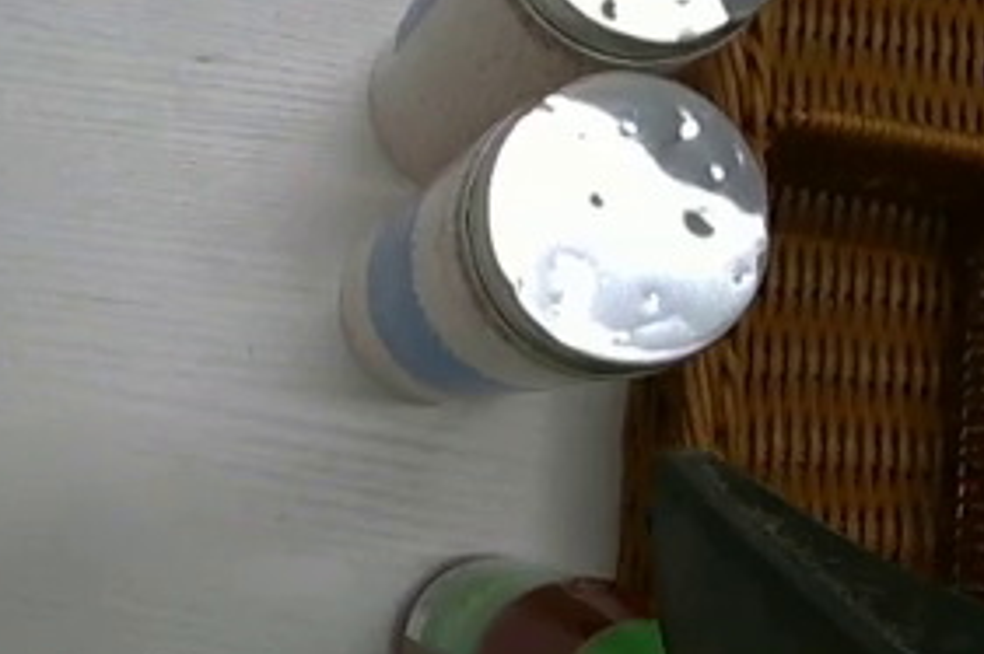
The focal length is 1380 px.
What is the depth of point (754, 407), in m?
0.41
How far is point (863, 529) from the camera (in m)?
0.41
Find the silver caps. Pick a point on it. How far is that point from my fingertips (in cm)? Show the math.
Where the fingertips would meet: pixel (260, 479), depth ≈ 14.9 cm
Silver caps: pixel (618, 225), depth ≈ 25.7 cm
Forward = object depth - fingertip depth = 25.7 - 14.9 = 10.8 cm
Right of the fingertips ≈ 6.3 cm
Down from the fingertips ≈ -3.5 cm
Distance = √(forward² + right² + down²) = √(10.8² + 6.3² + (-3.5)²) = 13.0 cm
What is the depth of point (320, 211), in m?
0.40
